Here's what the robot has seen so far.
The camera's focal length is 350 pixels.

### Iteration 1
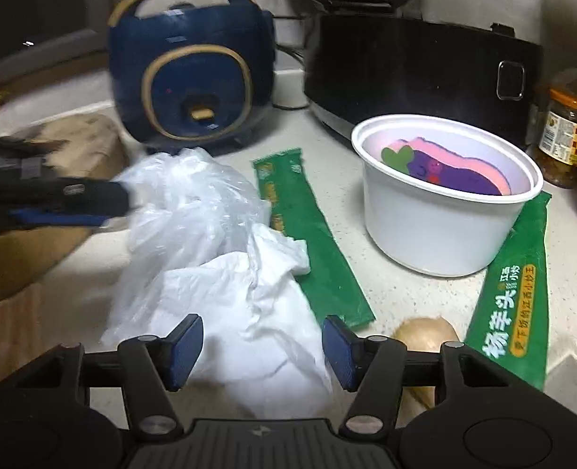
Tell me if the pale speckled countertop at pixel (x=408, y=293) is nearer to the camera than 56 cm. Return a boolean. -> true
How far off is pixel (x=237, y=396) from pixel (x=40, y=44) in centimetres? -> 69.8 cm
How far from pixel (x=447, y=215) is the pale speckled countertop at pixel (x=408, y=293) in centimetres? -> 6.1 cm
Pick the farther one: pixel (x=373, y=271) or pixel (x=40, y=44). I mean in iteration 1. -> pixel (x=40, y=44)
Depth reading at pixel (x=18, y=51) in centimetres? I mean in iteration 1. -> 45.6 cm

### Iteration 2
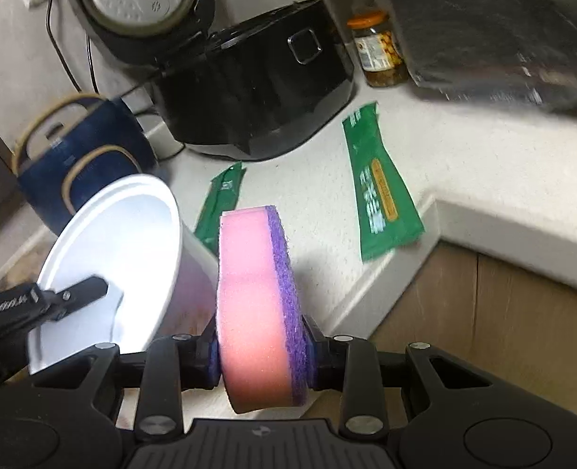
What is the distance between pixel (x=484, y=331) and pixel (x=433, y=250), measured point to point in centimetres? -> 14.9 cm
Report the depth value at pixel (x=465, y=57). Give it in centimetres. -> 31.6 cm
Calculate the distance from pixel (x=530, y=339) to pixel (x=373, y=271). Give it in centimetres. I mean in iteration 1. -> 12.0 cm

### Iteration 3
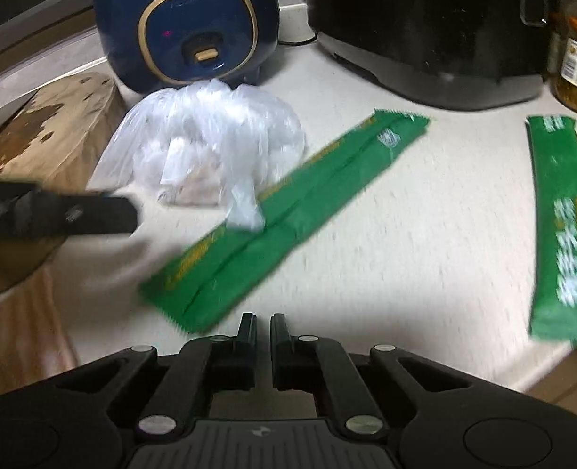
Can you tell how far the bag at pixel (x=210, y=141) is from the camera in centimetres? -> 22.3 cm
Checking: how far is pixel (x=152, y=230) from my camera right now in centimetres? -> 23.0 cm
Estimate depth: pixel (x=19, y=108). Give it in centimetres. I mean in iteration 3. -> 35.5 cm
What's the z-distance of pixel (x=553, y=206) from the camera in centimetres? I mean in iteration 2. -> 23.2 cm

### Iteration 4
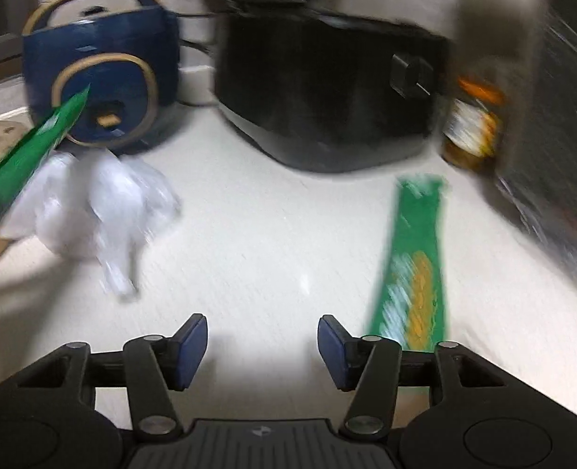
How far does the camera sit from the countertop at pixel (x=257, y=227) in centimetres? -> 30.3 cm
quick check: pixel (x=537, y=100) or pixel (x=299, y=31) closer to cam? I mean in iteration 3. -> pixel (x=537, y=100)
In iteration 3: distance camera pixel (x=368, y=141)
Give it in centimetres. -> 25.4 cm
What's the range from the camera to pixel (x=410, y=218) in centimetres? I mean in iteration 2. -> 26.6 cm
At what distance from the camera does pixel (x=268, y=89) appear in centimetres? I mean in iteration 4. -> 34.2 cm
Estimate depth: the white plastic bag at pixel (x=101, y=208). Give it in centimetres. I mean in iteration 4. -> 23.6 cm
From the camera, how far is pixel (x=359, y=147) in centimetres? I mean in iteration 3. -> 25.0 cm
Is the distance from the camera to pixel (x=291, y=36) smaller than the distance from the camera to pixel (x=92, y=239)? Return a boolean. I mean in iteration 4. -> false
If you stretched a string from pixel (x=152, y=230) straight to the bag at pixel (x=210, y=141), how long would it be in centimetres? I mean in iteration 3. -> 7.3 cm
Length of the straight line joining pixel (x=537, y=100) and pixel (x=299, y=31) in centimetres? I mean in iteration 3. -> 36.6 cm
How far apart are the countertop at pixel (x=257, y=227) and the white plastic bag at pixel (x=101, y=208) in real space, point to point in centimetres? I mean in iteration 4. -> 13.1 cm
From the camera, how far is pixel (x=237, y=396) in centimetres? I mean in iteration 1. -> 16.4 cm
